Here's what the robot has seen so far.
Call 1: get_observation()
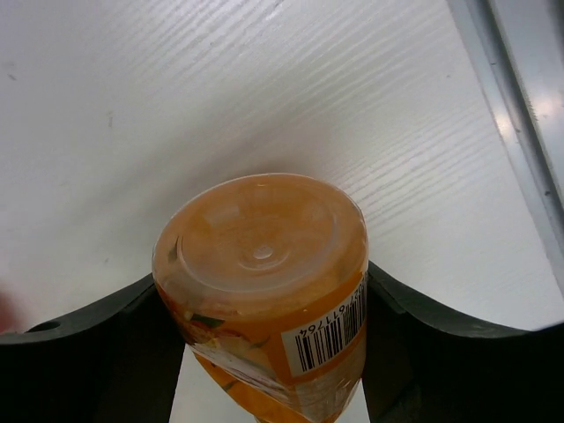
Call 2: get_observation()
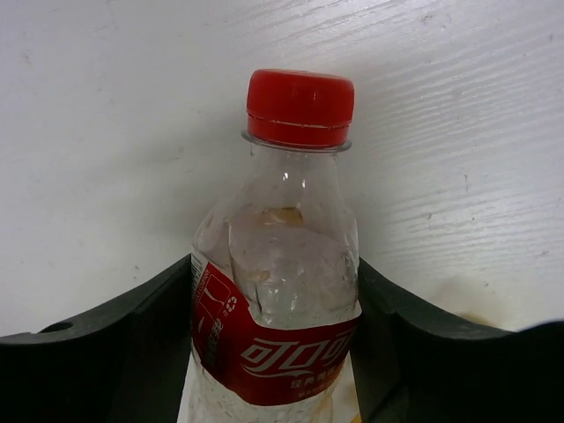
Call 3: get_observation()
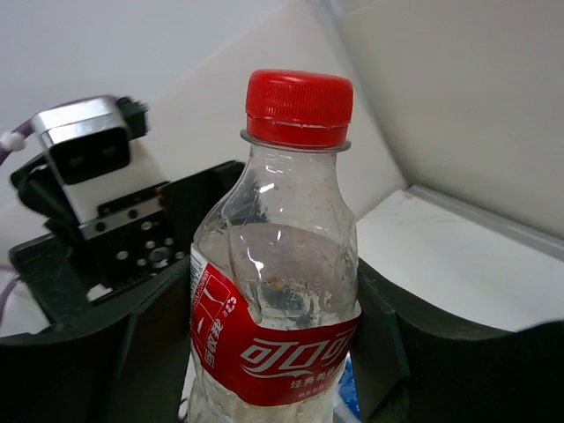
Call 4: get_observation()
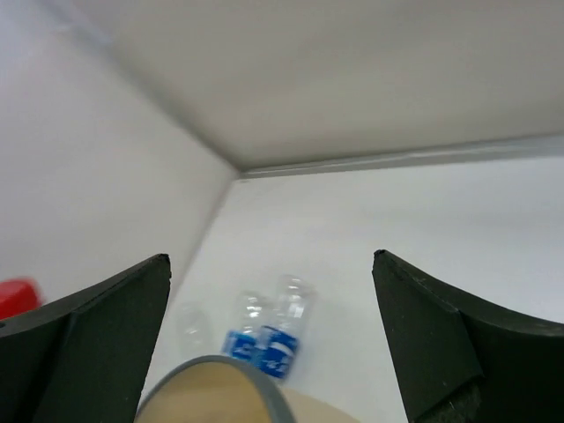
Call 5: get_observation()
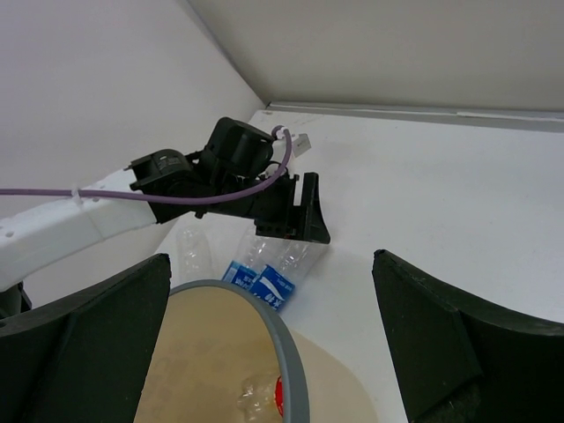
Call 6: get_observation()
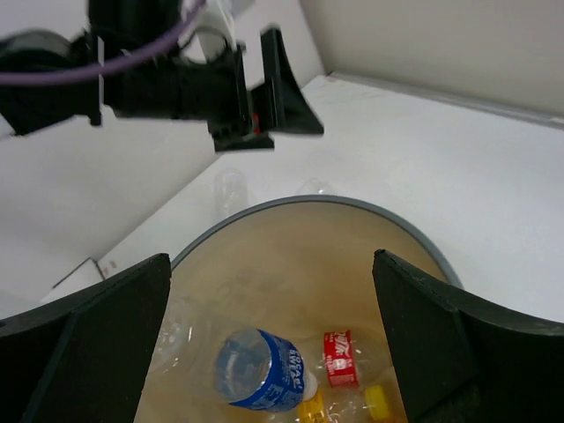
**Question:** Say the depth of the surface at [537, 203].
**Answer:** roughly 473 mm

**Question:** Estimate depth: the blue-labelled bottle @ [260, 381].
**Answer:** roughly 265 mm

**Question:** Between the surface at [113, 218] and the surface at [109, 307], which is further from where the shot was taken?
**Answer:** the surface at [113, 218]

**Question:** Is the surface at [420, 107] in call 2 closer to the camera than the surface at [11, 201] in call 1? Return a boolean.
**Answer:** true

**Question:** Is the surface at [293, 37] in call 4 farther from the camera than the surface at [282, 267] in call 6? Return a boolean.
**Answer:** true

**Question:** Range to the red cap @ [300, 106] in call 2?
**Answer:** roughly 93 mm

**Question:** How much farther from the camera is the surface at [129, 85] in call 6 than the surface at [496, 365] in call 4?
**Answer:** 222 mm

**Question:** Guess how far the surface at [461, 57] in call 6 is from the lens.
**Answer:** roughly 639 mm

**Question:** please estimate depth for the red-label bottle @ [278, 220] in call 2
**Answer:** roughly 102 mm

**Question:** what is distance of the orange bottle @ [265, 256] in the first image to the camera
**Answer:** roughly 108 mm

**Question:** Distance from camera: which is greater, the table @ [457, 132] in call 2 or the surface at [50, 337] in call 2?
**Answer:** the table @ [457, 132] in call 2

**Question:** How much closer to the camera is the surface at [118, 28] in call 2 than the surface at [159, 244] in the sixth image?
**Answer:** 568 mm

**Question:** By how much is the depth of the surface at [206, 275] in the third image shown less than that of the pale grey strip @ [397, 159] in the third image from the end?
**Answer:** 575 mm

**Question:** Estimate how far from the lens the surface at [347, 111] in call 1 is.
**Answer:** roughly 154 mm

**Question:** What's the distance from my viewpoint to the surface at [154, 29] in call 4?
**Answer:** roughly 685 mm

